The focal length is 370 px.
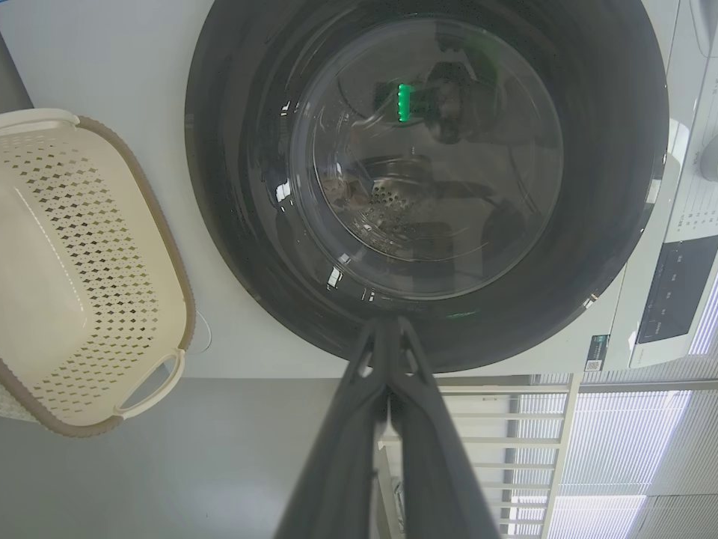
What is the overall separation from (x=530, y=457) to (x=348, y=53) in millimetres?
1739

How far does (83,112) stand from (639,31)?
1.823ft

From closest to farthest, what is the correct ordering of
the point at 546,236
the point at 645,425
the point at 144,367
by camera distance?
the point at 546,236, the point at 144,367, the point at 645,425

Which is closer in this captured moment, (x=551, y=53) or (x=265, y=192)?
(x=551, y=53)

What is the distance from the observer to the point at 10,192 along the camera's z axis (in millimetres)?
419

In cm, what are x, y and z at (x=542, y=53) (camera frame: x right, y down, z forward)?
(16.3, -19.3, 29.9)

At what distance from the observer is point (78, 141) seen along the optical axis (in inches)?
15.06

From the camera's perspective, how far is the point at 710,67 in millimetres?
281

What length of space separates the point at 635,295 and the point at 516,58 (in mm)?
303

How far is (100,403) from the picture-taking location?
1.300 ft

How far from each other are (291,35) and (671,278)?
1.579ft

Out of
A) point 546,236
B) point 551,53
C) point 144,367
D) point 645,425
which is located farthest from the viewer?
point 645,425

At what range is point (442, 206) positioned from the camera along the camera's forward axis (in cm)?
40.6

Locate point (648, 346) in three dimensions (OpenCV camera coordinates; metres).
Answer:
(0.376, 0.101, 0.431)

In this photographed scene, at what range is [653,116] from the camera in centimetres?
28.0

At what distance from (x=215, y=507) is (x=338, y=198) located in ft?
2.189

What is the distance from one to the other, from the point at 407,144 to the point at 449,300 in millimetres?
184

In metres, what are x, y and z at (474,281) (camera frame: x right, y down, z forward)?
(0.134, 0.014, 0.409)

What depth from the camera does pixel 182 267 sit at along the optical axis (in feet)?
1.603

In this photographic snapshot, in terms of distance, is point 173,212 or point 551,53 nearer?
point 551,53

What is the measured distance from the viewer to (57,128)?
0.351 metres

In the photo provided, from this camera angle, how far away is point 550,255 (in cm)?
36.6

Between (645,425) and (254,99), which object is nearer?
(254,99)
